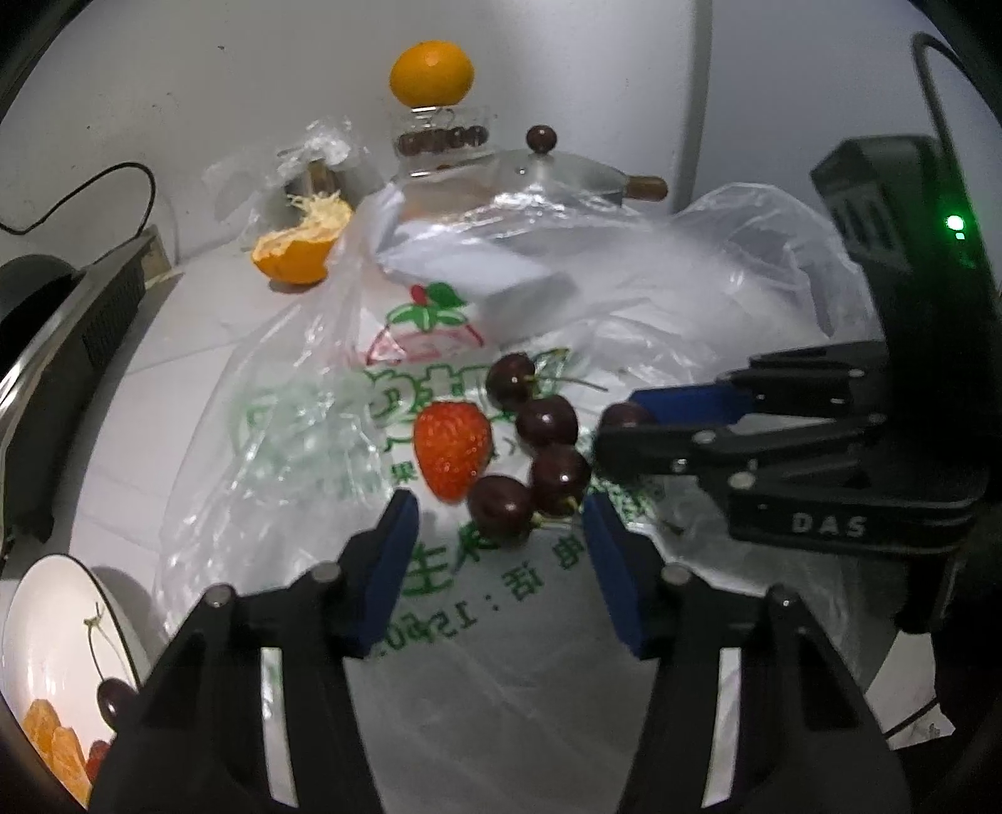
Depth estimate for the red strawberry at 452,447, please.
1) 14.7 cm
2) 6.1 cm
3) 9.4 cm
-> 1
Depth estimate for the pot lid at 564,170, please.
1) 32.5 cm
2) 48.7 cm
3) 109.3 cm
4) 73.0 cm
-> 1
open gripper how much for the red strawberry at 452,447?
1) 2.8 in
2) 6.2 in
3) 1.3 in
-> 3
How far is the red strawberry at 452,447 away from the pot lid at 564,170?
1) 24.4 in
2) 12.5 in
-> 2
